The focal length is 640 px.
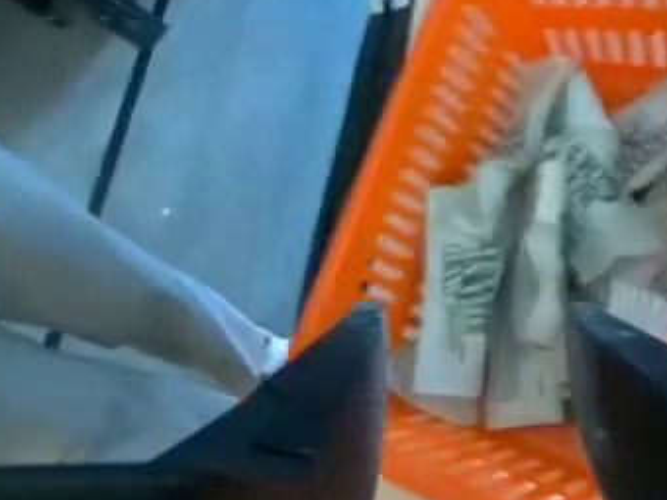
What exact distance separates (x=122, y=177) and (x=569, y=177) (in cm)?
138.6

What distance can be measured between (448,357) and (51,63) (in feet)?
6.205

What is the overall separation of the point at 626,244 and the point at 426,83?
73 millimetres

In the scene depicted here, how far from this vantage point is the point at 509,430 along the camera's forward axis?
0.182 m

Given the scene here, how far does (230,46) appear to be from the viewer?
1394mm

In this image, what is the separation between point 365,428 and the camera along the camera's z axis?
0.278ft

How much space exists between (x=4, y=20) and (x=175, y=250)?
4.257 feet

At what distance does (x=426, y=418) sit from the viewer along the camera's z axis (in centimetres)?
18.5

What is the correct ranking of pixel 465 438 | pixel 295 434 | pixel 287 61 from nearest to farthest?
pixel 295 434
pixel 465 438
pixel 287 61

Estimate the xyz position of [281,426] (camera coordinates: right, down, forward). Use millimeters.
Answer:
(-5, 18, 67)

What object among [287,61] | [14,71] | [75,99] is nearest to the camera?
[287,61]

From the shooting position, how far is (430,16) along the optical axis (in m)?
0.184

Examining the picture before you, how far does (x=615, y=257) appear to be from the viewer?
16.2 centimetres

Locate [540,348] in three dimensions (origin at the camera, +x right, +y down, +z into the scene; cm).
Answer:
(5.9, 2.8, 17.7)

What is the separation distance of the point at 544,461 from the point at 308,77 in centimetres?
111.3

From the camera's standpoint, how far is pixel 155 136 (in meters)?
1.435

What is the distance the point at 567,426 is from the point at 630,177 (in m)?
0.073

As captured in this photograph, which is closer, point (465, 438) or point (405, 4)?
point (465, 438)

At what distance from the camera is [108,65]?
1647 mm

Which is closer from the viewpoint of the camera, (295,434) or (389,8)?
(295,434)

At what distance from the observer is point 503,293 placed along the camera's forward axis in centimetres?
18.7

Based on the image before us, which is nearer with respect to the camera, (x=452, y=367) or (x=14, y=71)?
(x=452, y=367)

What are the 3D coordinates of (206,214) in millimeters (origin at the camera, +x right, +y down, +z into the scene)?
(-233, -68, 1248)
